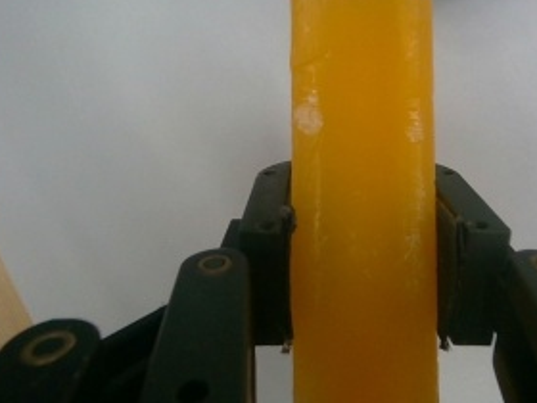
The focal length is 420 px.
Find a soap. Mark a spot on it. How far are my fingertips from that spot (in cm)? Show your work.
Where the fingertips would meet: at (352, 204), depth ≈ 11.2 cm
Soap: at (363, 187), depth ≈ 8.2 cm
Ahead = object depth − fingertip depth = 8.2 − 11.2 = -3.0 cm
Right of the fingertips ≈ 0.0 cm
Down from the fingertips ≈ -0.6 cm
Total distance = √(ahead² + right² + down²) = √((-3.0)² + 0.0² + (-0.6)²) = 3.1 cm
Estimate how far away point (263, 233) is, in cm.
7.6
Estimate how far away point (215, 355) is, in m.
0.053
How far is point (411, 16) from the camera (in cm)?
8.2
